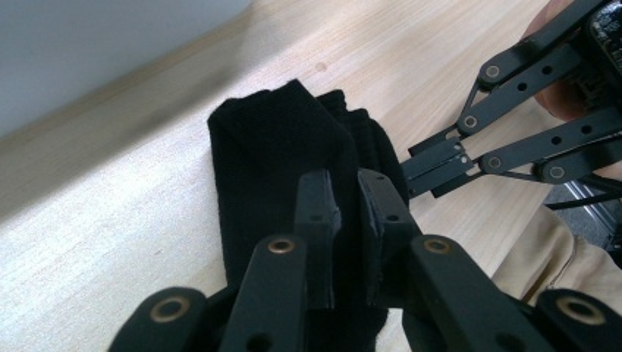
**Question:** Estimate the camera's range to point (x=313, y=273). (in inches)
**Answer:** Depth: 3.0 inches.

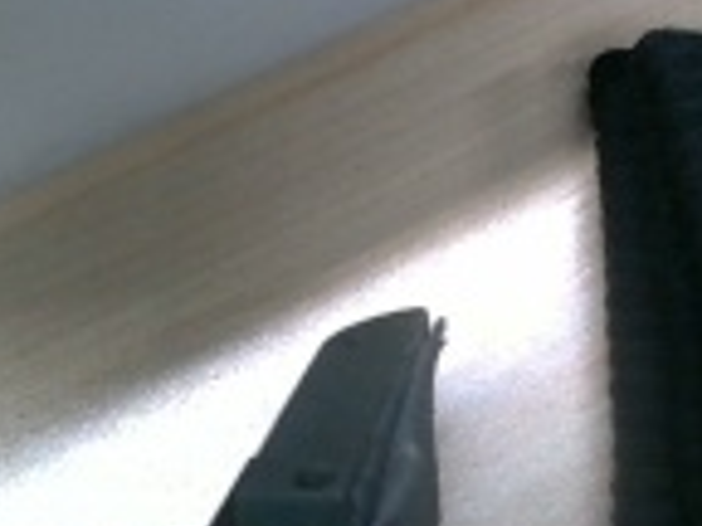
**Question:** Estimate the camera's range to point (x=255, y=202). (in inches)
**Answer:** Depth: 5.0 inches.

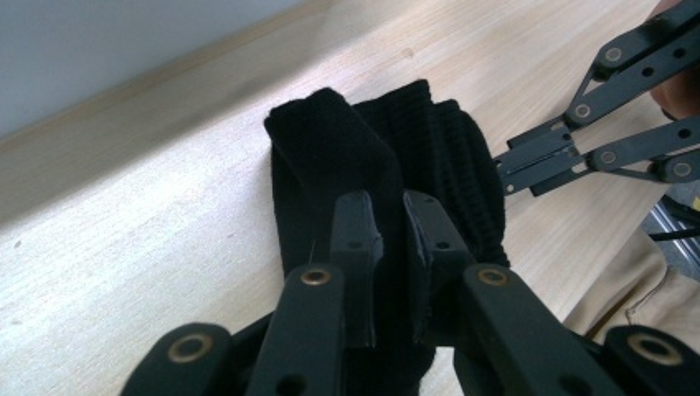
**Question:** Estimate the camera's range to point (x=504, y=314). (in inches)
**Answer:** Depth: 2.4 inches.

